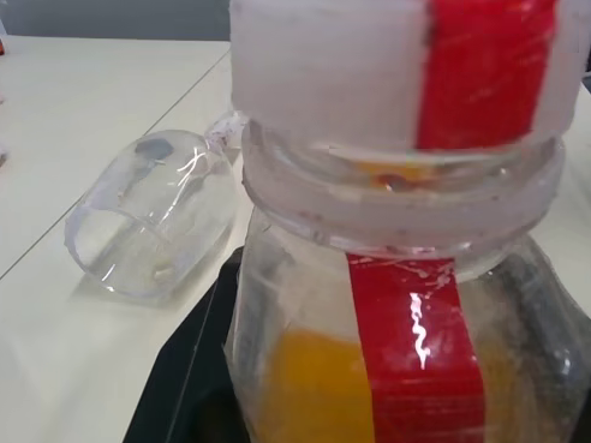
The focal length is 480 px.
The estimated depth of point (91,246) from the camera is 26.8 cm.
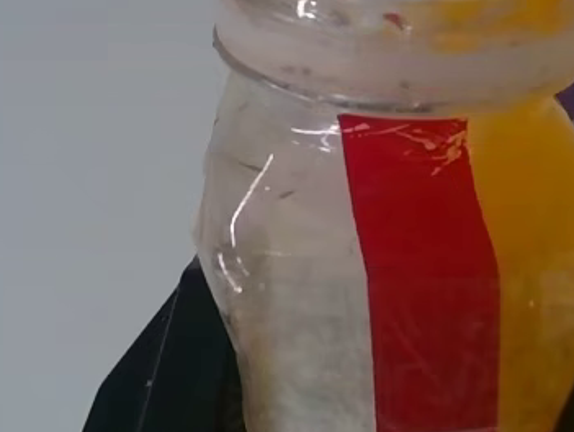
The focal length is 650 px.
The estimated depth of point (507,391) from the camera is 6.1 cm.
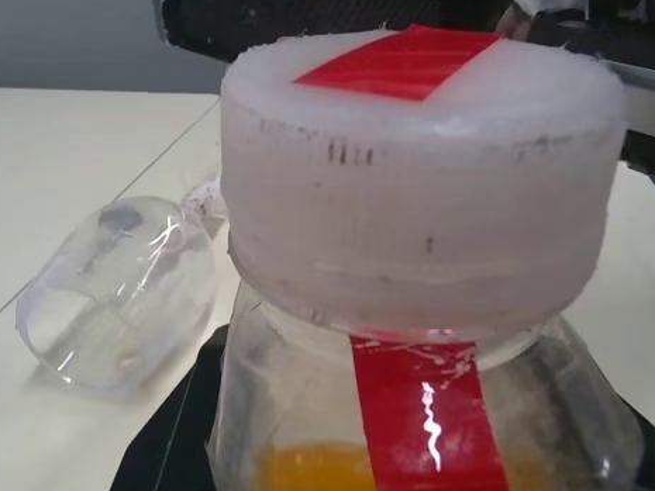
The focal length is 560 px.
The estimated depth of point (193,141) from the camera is 51.6 cm.
